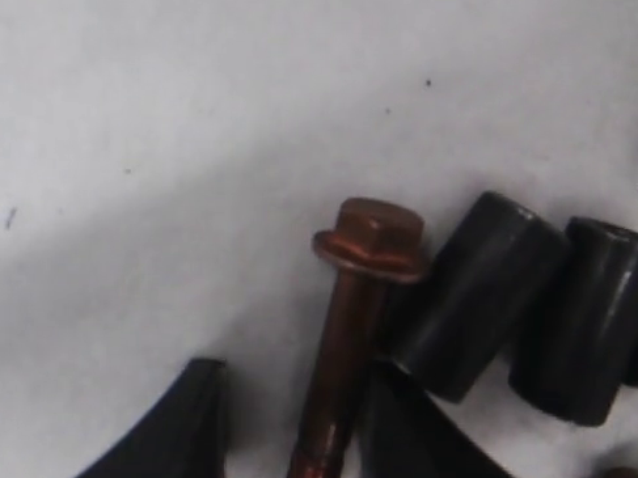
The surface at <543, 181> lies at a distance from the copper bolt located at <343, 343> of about 4.8cm.
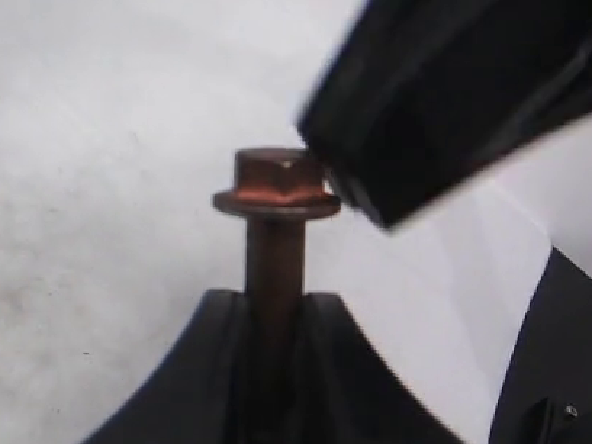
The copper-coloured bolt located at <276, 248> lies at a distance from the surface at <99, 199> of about 34.1cm.
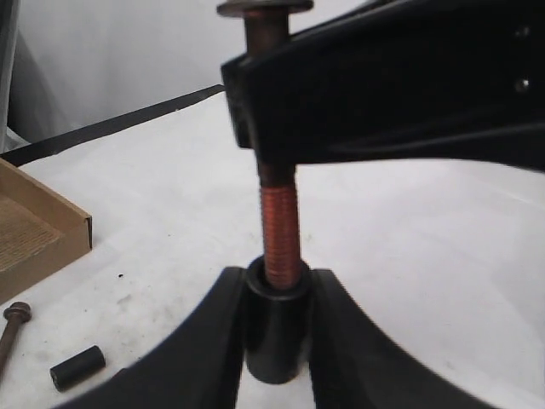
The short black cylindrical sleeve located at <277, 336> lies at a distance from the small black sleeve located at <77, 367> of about 25.8cm.
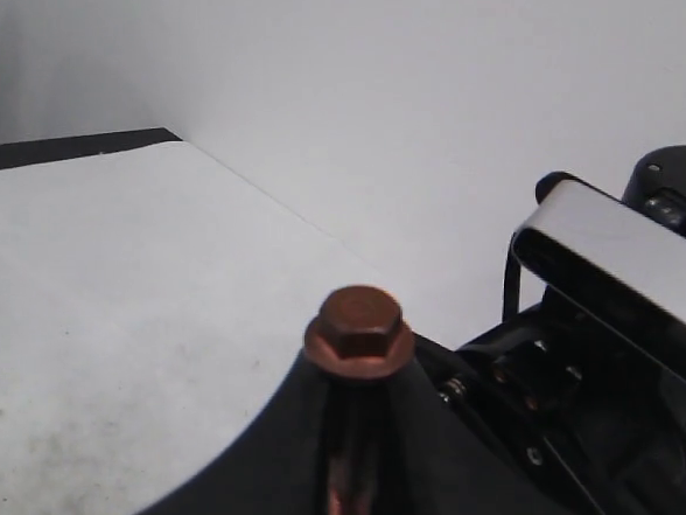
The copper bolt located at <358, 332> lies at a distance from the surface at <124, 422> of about 37.1cm.
